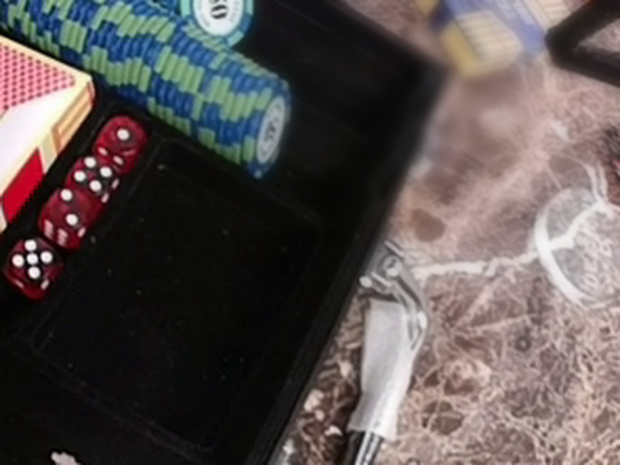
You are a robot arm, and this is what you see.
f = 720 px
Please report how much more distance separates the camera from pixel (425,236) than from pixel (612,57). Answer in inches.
It's 1.8 inches deeper.

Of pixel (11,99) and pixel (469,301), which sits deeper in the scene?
That's pixel (469,301).

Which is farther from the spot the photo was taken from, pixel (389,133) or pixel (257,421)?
I think pixel (389,133).

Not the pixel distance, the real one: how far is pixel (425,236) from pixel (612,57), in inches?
approx 4.4 inches

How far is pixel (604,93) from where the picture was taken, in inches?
That's 15.9 inches.

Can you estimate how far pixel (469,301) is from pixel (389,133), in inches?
About 3.2 inches apart.

